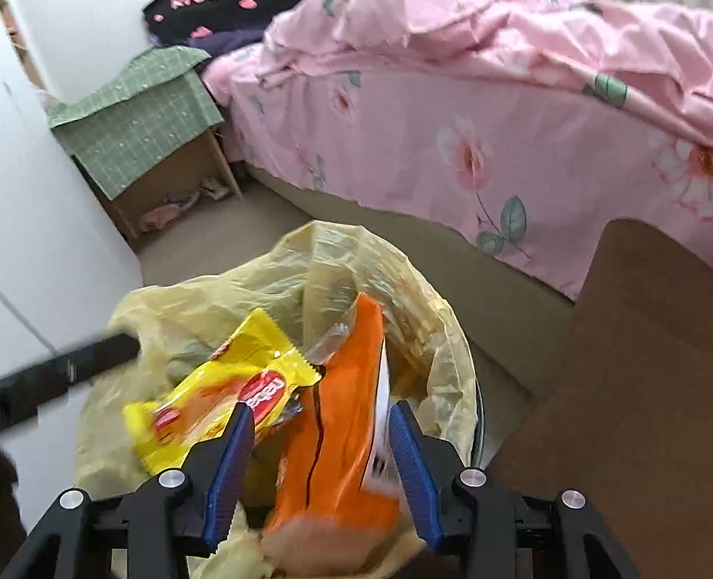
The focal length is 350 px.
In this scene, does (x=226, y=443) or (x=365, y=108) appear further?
(x=365, y=108)

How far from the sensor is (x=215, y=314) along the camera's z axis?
22.4 cm

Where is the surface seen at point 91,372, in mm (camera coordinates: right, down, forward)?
(-117, 34, 120)

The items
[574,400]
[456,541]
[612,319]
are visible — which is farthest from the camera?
[612,319]

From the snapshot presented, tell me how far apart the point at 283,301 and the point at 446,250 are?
445 millimetres

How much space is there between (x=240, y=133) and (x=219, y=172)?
36.2cm

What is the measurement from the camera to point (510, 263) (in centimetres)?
47.1

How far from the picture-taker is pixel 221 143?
143.9cm

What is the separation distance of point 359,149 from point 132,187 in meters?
1.387

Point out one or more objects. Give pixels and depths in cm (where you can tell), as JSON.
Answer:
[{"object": "orange packet", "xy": [337, 442]}, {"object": "green-clothed bedside shelf", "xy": [138, 129], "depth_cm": 109.8}, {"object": "pale yellow bag", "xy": [184, 311], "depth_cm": 21.8}, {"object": "pink floral cover", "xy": [519, 83], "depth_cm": 30.4}, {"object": "yellow wafer packet", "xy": [218, 396], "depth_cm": 18.3}]

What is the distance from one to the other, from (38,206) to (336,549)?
950mm

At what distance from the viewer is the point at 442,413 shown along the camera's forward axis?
0.503 feet

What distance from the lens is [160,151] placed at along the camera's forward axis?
1.197 meters

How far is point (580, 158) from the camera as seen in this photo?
0.966 ft

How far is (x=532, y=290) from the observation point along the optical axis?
1.529 feet

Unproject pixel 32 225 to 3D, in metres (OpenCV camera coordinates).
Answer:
(-0.702, -0.167, 0.517)

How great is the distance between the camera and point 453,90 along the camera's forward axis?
38.8cm

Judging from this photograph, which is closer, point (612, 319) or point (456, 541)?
point (456, 541)
